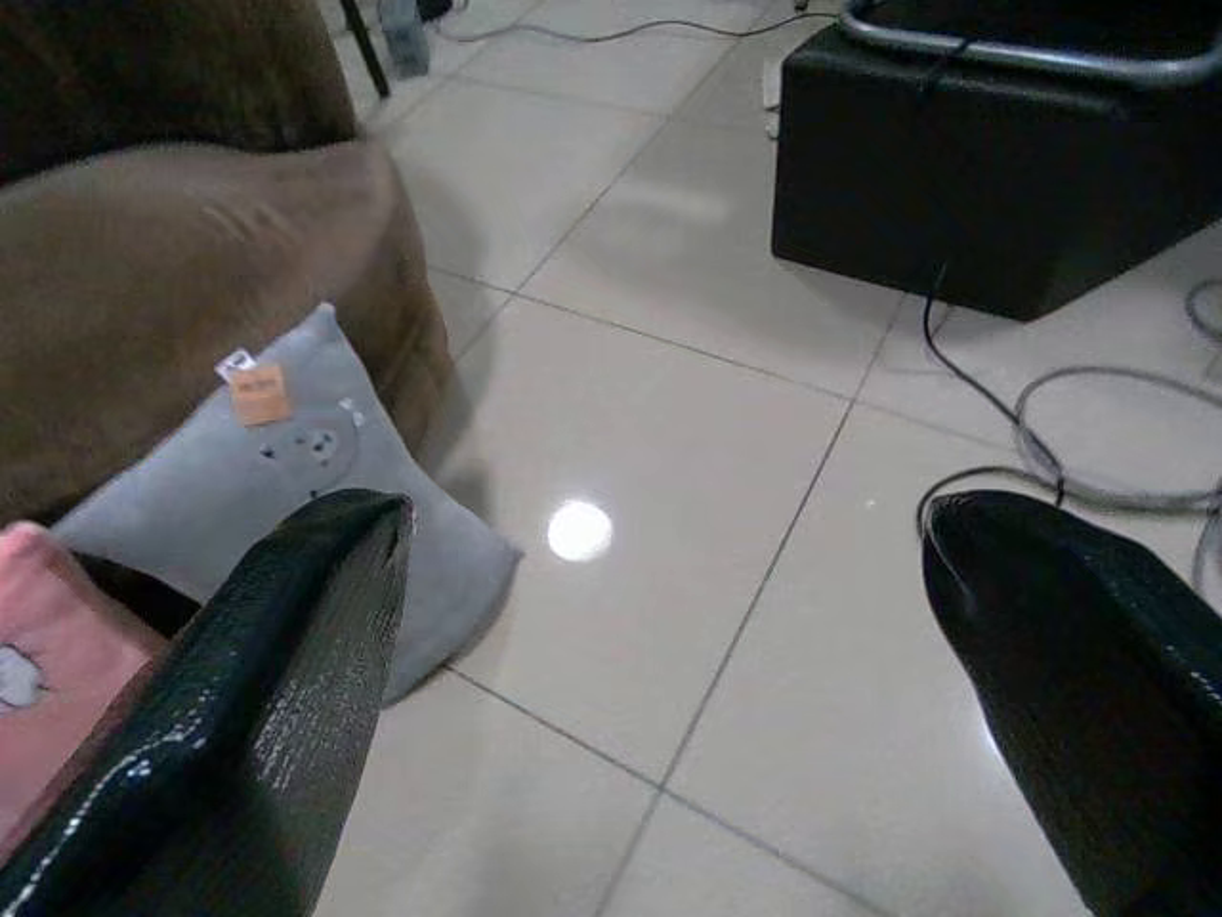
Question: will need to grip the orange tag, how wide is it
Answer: About 4.1 centimetres

